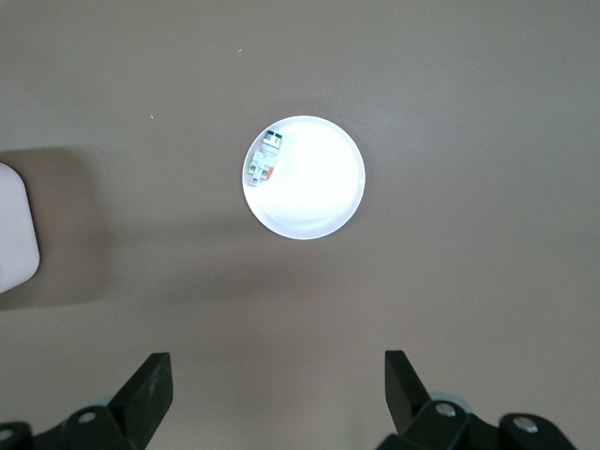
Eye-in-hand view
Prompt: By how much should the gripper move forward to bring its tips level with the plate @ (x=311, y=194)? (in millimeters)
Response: 410

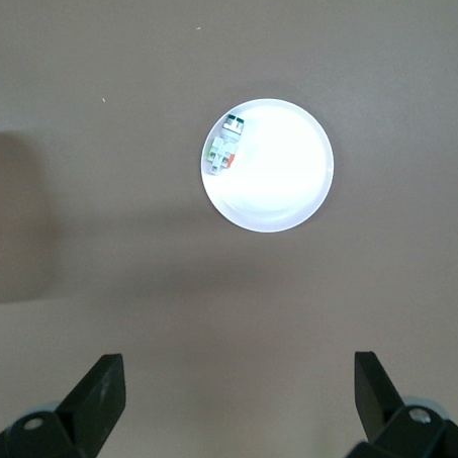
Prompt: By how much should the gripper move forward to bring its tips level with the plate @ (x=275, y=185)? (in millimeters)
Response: 410

